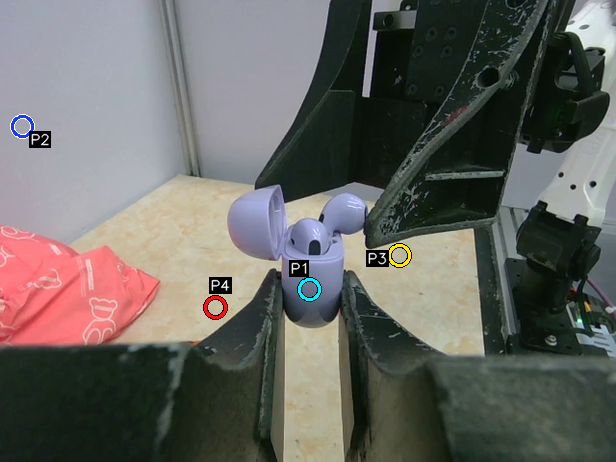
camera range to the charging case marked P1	11.4 cm
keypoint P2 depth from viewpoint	57.4 cm
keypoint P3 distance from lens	65.1 cm
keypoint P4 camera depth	53.8 cm
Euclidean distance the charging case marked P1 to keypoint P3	55.8 cm
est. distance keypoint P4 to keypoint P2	41.2 cm
